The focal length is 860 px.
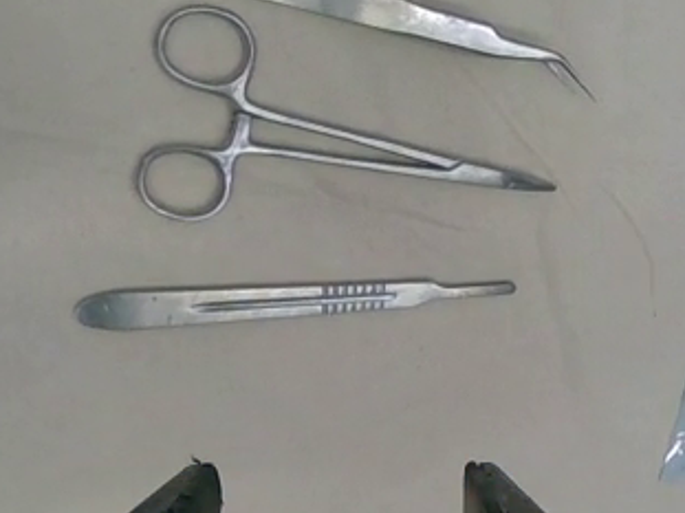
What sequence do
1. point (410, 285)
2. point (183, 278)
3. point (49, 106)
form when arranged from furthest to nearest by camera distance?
point (410, 285) → point (183, 278) → point (49, 106)

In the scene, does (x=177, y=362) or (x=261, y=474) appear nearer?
(x=177, y=362)

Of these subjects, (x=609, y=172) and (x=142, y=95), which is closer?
(x=142, y=95)

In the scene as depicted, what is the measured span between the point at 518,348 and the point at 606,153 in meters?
0.07

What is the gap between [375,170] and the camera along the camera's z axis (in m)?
0.26

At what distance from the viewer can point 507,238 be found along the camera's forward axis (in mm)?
275

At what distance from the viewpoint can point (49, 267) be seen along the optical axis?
0.786 feet

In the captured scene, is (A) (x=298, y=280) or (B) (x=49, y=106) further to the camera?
(A) (x=298, y=280)

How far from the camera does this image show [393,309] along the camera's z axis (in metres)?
0.27

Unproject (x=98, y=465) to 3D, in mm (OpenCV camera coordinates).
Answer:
(-75, 64, 262)

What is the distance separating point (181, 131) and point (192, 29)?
0.086 feet

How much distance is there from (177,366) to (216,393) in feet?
0.05

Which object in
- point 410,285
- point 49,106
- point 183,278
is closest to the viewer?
point 49,106

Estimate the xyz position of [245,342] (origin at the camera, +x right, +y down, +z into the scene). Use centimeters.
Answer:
(-2.9, 2.6, 26.2)

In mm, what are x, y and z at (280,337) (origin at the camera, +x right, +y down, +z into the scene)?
(-19, 25, 265)

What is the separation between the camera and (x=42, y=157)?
23.0 cm

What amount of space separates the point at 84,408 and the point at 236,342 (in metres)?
0.05

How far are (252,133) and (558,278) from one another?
114mm

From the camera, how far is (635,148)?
27.8cm

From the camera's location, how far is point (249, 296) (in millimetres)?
258

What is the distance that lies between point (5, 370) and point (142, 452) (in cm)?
4.8

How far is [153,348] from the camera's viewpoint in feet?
0.84

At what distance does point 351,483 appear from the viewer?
0.29 metres
